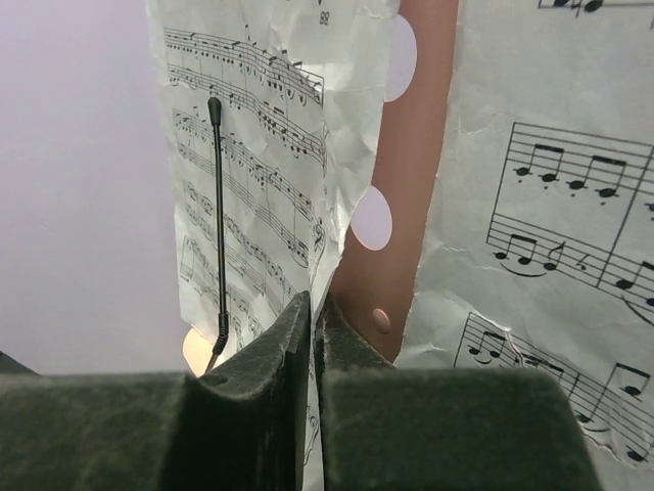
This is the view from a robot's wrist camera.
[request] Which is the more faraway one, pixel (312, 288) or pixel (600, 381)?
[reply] Pixel (312, 288).
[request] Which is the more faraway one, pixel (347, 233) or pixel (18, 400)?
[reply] Pixel (347, 233).
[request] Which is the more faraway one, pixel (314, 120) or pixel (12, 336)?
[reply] Pixel (12, 336).
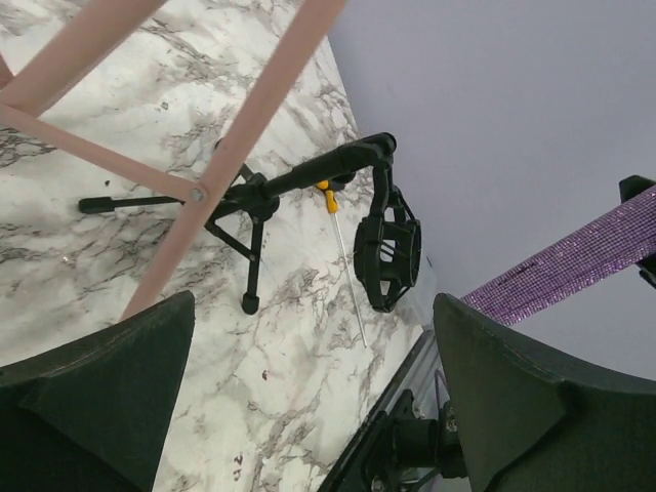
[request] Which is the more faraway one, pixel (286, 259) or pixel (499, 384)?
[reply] Pixel (286, 259).
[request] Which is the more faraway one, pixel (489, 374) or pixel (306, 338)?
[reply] Pixel (306, 338).
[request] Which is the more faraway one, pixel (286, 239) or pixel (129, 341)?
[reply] Pixel (286, 239).
